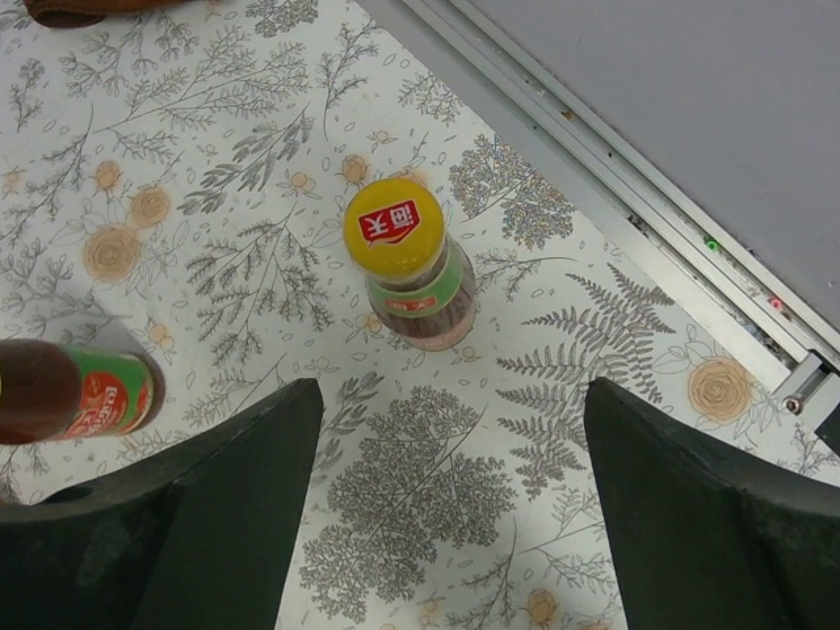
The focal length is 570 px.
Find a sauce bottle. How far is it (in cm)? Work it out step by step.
Pixel: (20, 390)
Edge pixels: (27, 340), (27, 442)
Span in the image = 442 − 340 = 102 px
Real span ≈ 4.9 cm
Depth = focal length × real span ÷ span in the image = 570 × 4.9 ÷ 102 = 27.4 cm
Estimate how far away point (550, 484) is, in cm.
35.3
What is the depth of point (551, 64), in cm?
39.3
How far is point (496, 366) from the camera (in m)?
0.36
